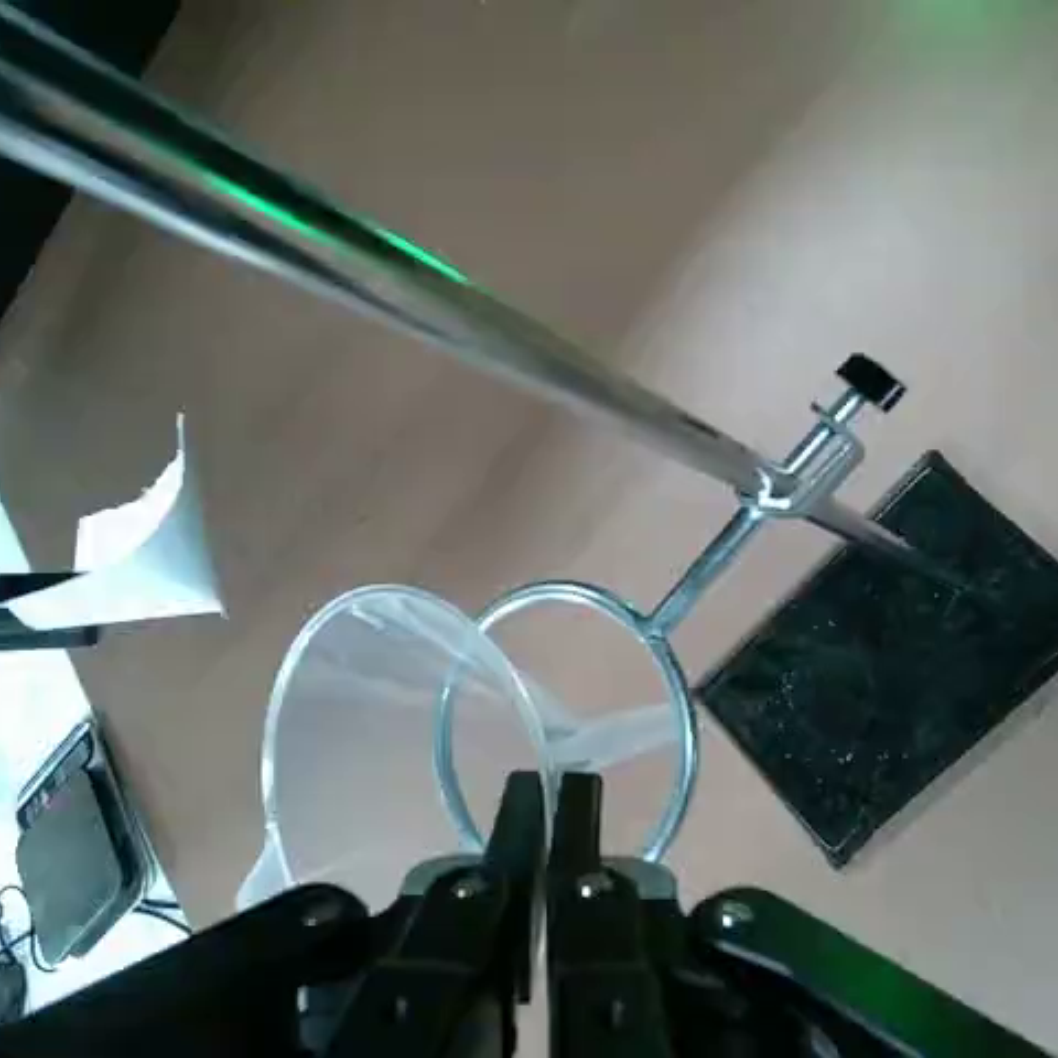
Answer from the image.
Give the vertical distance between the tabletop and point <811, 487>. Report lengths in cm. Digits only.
32.4

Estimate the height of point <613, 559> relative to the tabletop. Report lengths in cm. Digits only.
0.0

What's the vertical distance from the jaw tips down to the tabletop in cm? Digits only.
37.7

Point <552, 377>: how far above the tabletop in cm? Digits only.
41.9

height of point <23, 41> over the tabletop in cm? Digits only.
48.7

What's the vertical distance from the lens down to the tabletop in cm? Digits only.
51.4

